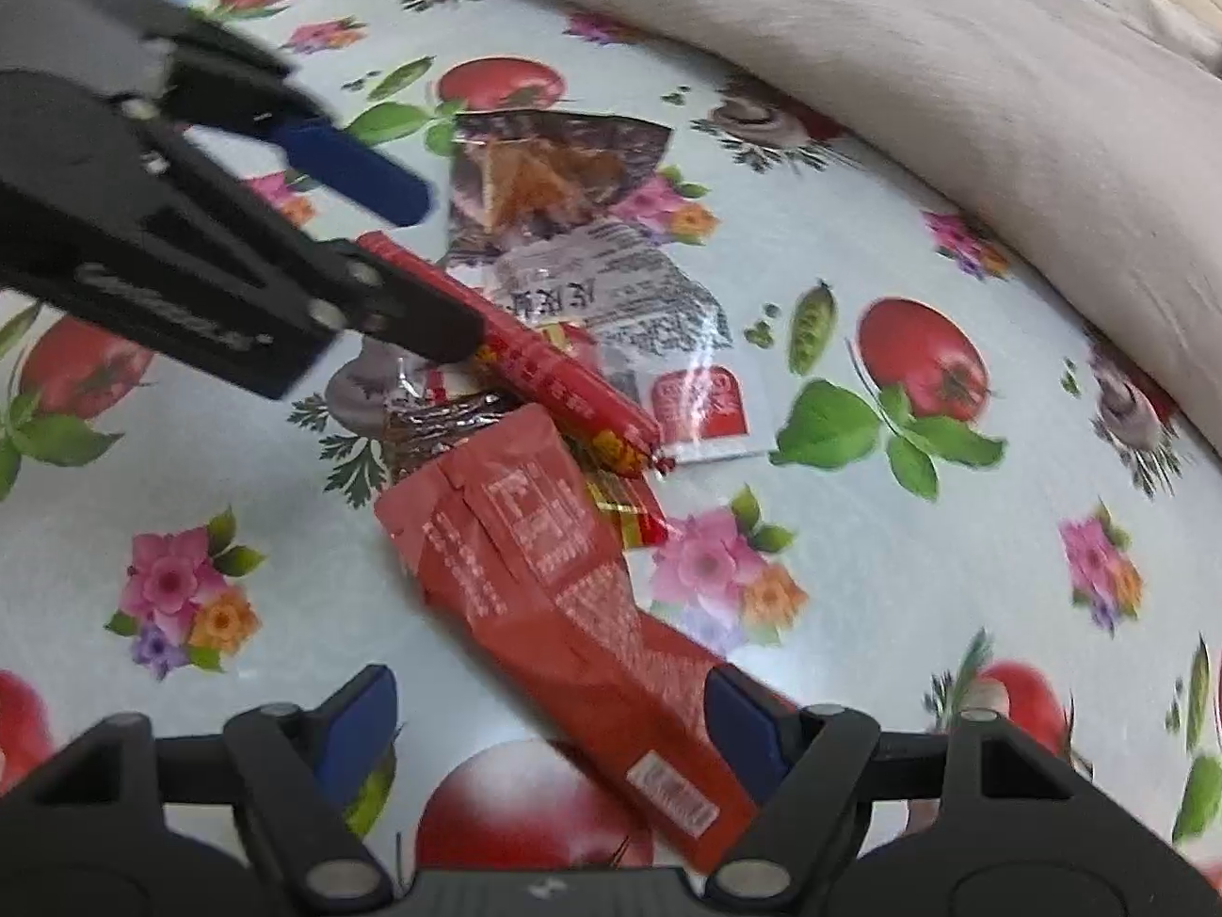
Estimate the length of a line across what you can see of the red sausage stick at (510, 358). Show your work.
True size ≈ 2.0 cm
Opposite edges: (494, 378), (534, 330)
Size in pixels = √((534 − 494)² + (378 − 330)²) = 62 px
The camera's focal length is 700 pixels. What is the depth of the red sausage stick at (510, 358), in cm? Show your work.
Distance = focal length × true size ÷ size in pixels = 700 × 2.0 ÷ 62 = 22.6 cm
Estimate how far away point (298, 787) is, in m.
0.071
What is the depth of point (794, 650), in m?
0.210
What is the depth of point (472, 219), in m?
0.275
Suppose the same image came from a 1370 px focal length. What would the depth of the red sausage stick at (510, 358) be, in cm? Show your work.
Distance = focal length × true size ÷ size in pixels = 1370 × 2.0 ÷ 62 = 44.2 cm
